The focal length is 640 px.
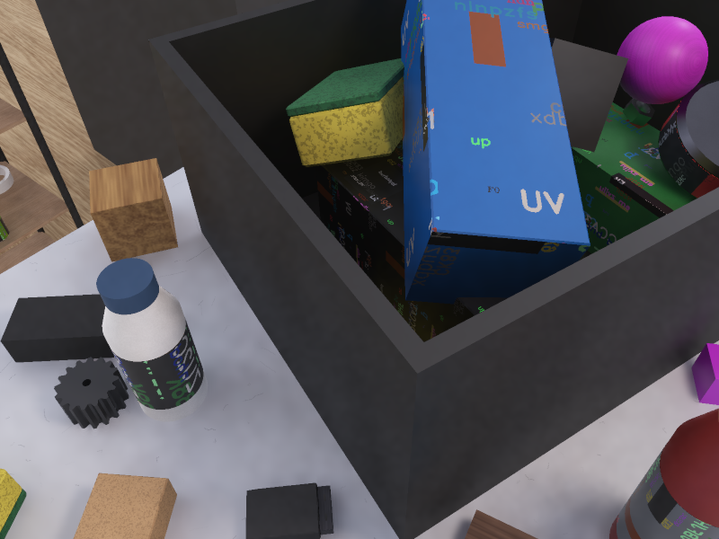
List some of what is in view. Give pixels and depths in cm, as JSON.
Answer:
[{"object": "nut", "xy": [638, 112], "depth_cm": 48.5}, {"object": "bottle", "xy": [151, 340], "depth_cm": 35.5}, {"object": "sponge", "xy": [350, 115], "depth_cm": 38.0}, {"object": "gear", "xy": [92, 393], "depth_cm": 40.1}]

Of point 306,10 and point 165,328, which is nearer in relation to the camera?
point 165,328

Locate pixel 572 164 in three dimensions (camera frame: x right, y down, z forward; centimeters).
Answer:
(10.6, -5.2, 31.6)

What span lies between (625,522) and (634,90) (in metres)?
0.276

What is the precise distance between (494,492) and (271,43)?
329mm

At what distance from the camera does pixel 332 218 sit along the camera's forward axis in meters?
0.440

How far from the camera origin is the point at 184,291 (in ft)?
1.601

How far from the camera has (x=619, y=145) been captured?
0.478 meters

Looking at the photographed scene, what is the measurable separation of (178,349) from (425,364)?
191 mm

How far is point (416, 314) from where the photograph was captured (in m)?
0.390

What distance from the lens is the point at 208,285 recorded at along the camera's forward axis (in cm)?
49.2

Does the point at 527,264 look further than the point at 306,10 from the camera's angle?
No

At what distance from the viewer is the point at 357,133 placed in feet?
1.263

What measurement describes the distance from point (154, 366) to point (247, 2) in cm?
90.4

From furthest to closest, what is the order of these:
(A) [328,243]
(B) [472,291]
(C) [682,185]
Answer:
(C) [682,185] → (B) [472,291] → (A) [328,243]

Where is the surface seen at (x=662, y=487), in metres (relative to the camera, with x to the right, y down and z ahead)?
(0.137, 0.098, 0.288)

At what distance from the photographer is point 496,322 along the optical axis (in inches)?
9.71

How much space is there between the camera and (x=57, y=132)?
208.8 centimetres
